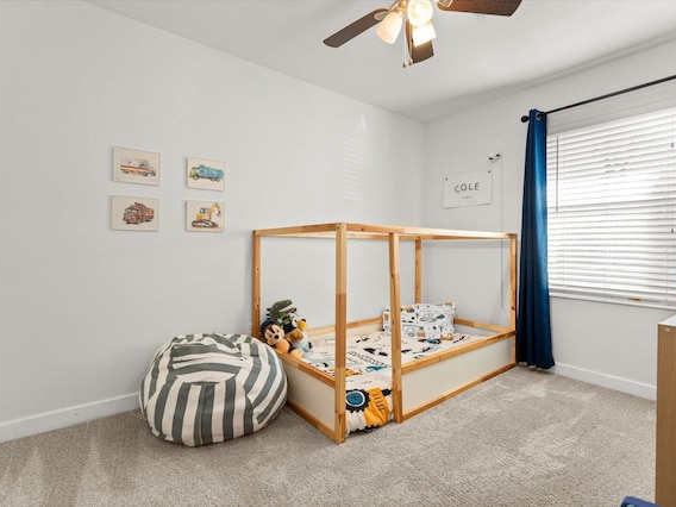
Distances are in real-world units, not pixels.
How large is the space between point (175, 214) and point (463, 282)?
2.64m

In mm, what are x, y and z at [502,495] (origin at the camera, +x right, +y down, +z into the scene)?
(664, 980, 1483)

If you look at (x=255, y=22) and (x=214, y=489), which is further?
(x=255, y=22)

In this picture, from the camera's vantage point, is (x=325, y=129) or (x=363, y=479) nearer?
(x=363, y=479)

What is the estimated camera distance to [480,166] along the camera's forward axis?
343cm

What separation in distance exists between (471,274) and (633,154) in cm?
149

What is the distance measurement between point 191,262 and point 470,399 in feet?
6.71

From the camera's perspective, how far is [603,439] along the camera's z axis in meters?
1.93

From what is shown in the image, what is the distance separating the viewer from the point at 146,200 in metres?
2.16

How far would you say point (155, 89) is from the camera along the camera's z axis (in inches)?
85.7

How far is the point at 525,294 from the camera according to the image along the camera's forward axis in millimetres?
2991

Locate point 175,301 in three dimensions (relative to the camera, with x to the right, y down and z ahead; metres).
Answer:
(-1.04, 0.31, 2.27)

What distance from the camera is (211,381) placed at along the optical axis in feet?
5.97

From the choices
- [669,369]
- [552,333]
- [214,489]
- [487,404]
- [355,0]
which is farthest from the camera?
[552,333]

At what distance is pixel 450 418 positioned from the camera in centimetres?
213

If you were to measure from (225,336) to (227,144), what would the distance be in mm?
1303

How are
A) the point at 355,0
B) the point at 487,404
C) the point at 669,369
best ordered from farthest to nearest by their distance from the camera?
the point at 487,404, the point at 355,0, the point at 669,369

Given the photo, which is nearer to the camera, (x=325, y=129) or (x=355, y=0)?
(x=355, y=0)

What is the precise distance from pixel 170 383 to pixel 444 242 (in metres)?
2.82

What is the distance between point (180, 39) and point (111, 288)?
1.61 meters

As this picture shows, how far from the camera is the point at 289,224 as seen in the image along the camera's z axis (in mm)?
2831

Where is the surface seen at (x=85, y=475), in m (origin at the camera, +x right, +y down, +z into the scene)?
(-1.10, 0.96, 1.52)

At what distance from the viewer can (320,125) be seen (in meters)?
2.99
